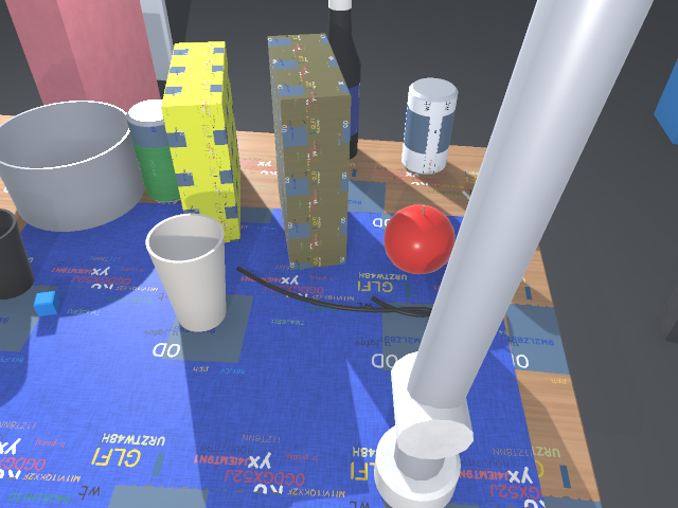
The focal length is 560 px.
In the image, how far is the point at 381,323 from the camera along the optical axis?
0.603 meters

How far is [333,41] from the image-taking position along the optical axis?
73.5 cm

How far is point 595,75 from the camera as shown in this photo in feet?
0.708

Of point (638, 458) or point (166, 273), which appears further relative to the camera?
point (638, 458)

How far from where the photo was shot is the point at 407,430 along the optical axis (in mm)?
372

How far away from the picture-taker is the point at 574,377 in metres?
1.632

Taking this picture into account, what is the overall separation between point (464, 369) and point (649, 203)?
227.8 centimetres

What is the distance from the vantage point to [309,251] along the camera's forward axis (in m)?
0.647

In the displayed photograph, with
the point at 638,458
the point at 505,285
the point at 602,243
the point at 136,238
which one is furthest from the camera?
the point at 602,243

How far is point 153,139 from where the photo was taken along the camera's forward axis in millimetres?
686

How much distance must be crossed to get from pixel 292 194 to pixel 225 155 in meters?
0.092

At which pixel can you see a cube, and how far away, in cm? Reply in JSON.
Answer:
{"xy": [47, 303], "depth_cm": 59.3}

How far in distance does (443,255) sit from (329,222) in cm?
13.1

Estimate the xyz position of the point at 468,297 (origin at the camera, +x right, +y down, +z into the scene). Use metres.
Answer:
(0.070, 0.024, 0.303)

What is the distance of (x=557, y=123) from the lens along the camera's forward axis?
23.0cm

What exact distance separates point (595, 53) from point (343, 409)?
39.4 centimetres

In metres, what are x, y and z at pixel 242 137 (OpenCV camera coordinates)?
(-0.154, -0.186, 0.889)

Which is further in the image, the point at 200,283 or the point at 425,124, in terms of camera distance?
the point at 425,124

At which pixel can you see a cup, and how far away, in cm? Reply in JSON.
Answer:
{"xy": [195, 276], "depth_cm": 52.7}

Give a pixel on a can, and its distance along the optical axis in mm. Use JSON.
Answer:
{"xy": [428, 125], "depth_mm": 759}
